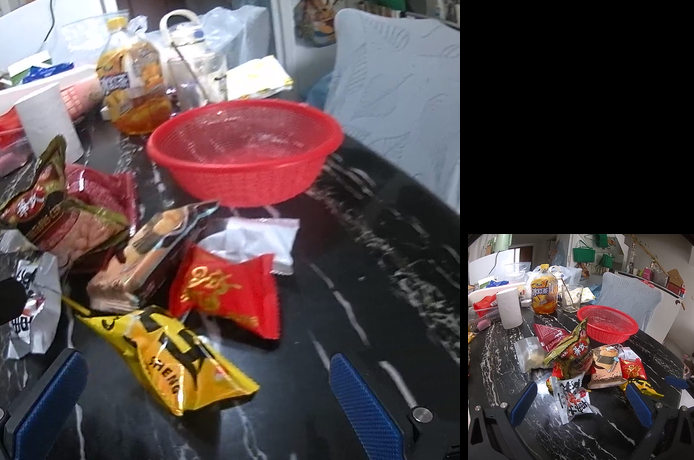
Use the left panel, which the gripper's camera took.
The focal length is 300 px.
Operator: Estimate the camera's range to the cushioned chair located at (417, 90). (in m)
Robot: 0.448 m.
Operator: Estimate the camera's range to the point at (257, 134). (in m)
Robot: 0.337 m.
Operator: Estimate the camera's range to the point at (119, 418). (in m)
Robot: 0.131 m.
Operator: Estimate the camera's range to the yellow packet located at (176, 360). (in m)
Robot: 0.113 m.
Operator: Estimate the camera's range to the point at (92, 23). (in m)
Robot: 0.559 m.
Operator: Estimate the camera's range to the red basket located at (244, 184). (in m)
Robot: 0.215 m.
